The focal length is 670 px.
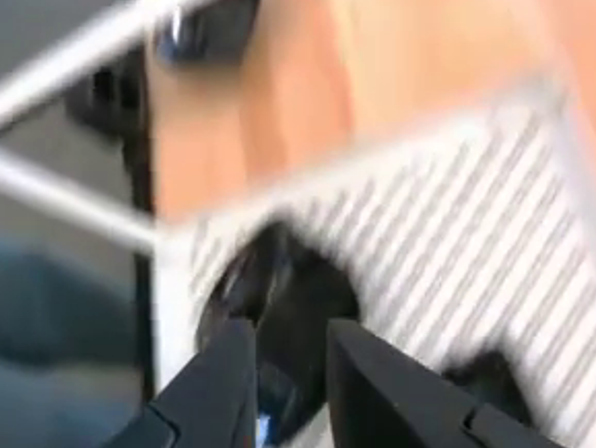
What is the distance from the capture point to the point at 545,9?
1.072 feet

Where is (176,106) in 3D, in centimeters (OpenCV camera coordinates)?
(-8.1, -7.7, 43.9)

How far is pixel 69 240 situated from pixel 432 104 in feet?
5.133

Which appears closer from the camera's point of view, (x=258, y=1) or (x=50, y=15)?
(x=258, y=1)

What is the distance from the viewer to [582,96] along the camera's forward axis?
0.304m

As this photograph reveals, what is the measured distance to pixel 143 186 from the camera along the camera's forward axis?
1.406 ft

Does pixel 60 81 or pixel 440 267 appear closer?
pixel 60 81

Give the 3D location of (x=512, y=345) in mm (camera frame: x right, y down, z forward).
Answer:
(87, 50, 282)

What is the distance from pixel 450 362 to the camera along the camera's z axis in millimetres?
293

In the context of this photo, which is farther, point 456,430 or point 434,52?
point 434,52

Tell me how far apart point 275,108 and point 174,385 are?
326 millimetres

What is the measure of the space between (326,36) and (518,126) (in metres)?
0.131

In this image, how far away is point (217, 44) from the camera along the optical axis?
40.8 centimetres

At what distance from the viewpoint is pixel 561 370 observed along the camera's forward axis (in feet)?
0.886

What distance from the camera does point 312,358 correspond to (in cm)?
29.5

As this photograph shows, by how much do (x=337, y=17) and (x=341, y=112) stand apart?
64 millimetres

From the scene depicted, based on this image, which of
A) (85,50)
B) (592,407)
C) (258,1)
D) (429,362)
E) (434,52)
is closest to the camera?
(85,50)

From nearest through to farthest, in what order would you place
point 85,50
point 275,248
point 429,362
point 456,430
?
point 456,430 → point 85,50 → point 429,362 → point 275,248

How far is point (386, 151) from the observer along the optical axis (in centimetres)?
34.5

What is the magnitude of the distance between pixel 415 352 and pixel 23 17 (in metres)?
2.356

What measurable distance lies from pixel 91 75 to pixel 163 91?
55 mm

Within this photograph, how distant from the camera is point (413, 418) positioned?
74 millimetres

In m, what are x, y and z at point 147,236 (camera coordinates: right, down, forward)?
(-0.087, 0.007, 0.380)
